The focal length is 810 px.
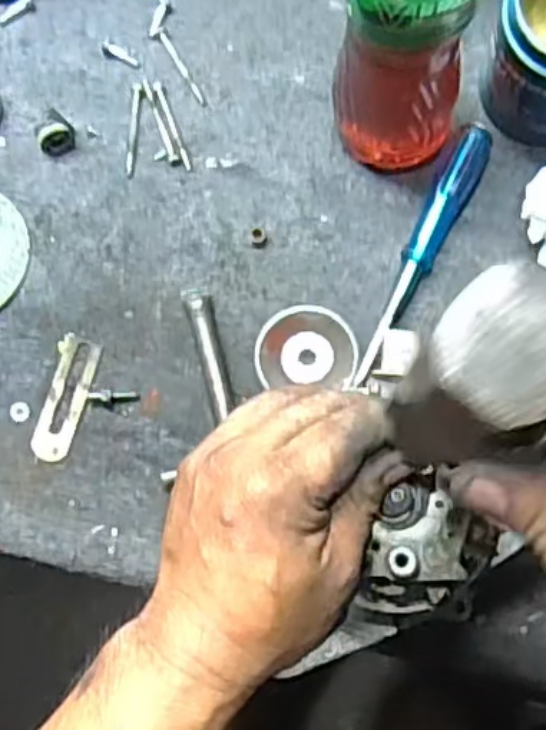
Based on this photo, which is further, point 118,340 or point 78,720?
point 118,340

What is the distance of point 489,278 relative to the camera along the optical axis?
543 millimetres

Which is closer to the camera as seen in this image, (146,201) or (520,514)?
(520,514)

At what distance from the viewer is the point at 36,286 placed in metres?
0.571

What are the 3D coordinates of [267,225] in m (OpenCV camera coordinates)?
(-0.004, -0.097, 0.564)

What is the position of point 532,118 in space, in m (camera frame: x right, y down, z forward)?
(0.171, -0.163, 0.534)

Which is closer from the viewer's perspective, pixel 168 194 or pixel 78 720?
pixel 78 720

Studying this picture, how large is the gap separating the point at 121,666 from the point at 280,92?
16.24 inches

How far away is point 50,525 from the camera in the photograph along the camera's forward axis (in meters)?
0.536

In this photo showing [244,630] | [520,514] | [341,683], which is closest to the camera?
[520,514]

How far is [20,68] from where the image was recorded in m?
0.606

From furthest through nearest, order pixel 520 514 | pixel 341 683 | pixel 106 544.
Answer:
pixel 341 683
pixel 106 544
pixel 520 514

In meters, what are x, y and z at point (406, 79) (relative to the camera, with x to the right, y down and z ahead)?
(0.078, -0.167, 0.472)

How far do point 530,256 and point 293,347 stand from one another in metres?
0.172

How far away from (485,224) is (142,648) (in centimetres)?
36.3

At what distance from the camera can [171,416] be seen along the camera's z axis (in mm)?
552

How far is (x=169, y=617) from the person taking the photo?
0.345m

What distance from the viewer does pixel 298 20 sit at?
0.601 metres

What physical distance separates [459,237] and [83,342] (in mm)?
268

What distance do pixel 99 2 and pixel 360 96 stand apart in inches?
9.73

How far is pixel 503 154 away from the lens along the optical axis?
564mm

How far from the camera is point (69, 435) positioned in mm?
553

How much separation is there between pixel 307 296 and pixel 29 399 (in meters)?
0.203
